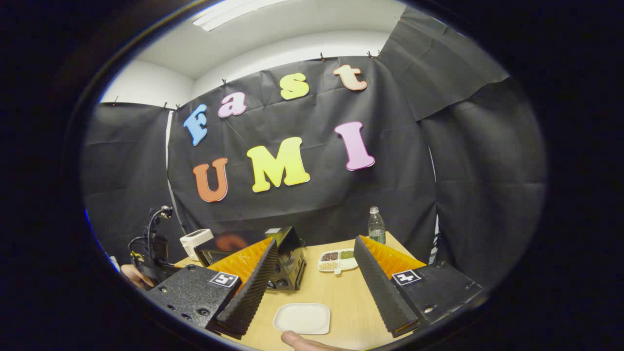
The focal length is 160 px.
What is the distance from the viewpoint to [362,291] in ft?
1.039

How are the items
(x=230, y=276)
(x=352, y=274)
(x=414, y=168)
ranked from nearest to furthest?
(x=230, y=276)
(x=352, y=274)
(x=414, y=168)

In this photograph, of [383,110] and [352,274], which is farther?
[383,110]

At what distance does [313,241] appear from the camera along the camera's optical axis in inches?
32.49

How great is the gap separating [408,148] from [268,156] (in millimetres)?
825

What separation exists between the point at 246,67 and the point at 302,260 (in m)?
1.692

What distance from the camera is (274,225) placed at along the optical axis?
0.850 m

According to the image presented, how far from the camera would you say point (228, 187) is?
0.892 metres

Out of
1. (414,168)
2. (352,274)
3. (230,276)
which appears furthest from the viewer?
(414,168)

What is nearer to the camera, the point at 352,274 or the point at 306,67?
the point at 352,274

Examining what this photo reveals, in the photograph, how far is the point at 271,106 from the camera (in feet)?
2.944

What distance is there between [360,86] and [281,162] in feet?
2.505

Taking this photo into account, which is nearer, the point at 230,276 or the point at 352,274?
the point at 230,276

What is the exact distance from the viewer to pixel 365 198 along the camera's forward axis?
0.808m

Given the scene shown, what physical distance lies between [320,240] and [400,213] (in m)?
0.485

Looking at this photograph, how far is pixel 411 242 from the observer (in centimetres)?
76.7

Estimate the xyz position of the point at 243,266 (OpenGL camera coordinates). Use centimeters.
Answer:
(-5.2, -7.3, -9.0)

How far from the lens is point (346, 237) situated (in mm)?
808

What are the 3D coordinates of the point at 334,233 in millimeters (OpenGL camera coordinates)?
(111, -341, -816)

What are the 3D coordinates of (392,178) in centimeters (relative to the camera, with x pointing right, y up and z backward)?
(43.3, 0.1, -79.7)

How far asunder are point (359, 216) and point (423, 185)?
435 millimetres

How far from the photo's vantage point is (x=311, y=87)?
0.880m

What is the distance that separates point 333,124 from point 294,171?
38.0cm
